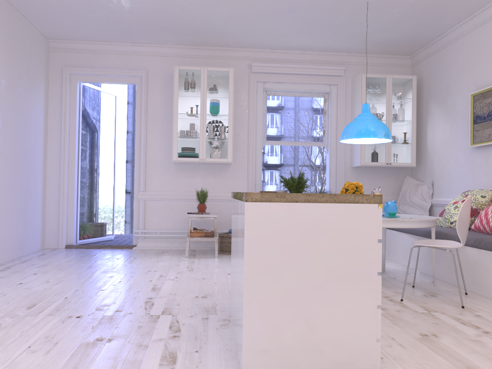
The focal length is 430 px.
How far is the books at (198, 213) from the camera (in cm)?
573.2
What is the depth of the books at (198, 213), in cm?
573.2
